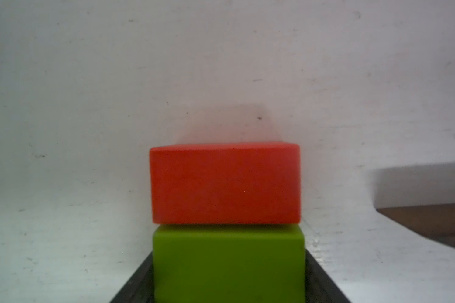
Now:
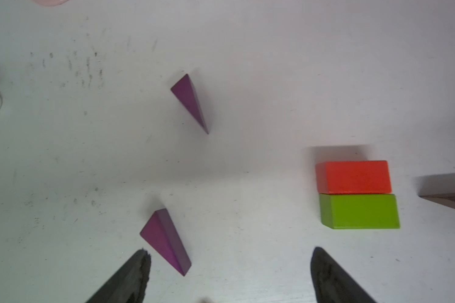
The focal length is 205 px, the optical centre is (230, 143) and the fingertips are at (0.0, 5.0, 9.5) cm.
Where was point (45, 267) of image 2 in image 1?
out of view
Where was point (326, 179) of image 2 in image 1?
[153, 191]
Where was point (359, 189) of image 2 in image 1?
[225, 213]
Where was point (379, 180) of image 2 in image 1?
[275, 191]
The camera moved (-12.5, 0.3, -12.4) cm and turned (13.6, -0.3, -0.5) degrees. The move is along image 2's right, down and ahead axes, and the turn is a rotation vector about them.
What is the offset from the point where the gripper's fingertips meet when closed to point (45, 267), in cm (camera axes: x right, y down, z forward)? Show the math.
In image 1: out of view, so can't triangulate
Depth by eye ≈ 22.8 cm
Right of the camera ≈ -20.6 cm
Down from the camera ≈ 13.0 cm
Offset = (right, down, depth) - fingertips = (-20.6, 13.0, 22.8) - (0.0, 5.0, 9.5) = (-20.6, 8.0, 13.3) cm
Between the fingers? no
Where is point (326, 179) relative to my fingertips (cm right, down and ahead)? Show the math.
In image 1: (153, 191)
Lens distortion: small
With the camera's turn undone = (153, 191) rotated by (-13.6, 0.3, 0.5) degrees = (147, 246)
Disparity in x = 147 - 326 = -179 px
Pixels from centre = 147 - 230 = -83 px
Depth = (focal length × move right - pixels from centre × move ahead) / disparity = (205 × (-12.5) - (-83) × (-12.4)) / (-179) = (-2562.5 - 1029.2) / (-179) = -3591.7 / (-179) = 20.1 cm
Right of the camera ≈ 9.5 cm
Down from the camera ≈ 3.3 cm
Offset = (right, down, depth) - fingertips = (9.5, 3.3, 20.1) - (0.0, 5.0, 9.5) = (9.5, -1.7, 10.6) cm
Between the fingers? no
